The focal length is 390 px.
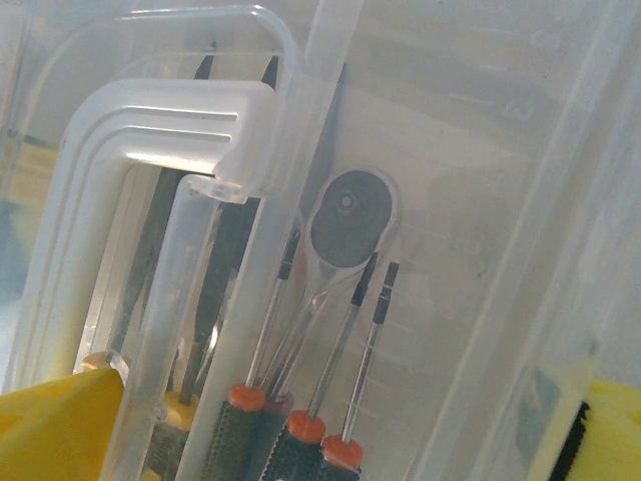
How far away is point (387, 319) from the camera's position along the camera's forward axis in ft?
0.600

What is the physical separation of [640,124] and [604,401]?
0.128 metres

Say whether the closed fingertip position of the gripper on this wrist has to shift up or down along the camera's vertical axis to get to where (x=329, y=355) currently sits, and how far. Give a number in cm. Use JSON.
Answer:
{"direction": "down", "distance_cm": 2.1}

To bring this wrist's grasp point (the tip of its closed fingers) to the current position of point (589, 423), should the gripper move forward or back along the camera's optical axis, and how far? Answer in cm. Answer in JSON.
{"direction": "back", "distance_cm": 2.3}

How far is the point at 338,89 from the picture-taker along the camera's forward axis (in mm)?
193

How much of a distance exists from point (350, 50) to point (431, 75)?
0.141 ft

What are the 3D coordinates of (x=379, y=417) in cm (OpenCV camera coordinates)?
(3.0, 8.3, 18.5)

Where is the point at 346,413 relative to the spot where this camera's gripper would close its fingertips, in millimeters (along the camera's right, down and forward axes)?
(13, 48, 98)

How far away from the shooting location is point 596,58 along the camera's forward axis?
0.155 m

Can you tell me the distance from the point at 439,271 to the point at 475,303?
0.020m

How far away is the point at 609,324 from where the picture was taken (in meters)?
0.153

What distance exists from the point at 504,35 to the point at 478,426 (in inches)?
6.67

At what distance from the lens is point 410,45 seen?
7.19 inches

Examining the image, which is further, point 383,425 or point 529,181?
point 383,425

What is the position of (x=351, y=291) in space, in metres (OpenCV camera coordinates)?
(0.017, 0.023, 0.187)

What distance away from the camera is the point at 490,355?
0.168 metres

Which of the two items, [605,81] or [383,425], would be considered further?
[383,425]

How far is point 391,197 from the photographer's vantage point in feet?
0.590

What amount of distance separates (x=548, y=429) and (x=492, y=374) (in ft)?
0.298

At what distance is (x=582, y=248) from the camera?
155 mm

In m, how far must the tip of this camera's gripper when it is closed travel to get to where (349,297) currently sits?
0.096

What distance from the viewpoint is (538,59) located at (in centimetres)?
16.1

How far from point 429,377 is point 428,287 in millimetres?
41

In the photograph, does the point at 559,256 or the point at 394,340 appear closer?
the point at 559,256

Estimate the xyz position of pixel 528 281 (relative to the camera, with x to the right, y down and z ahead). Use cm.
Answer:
(8.8, 1.6, 16.2)
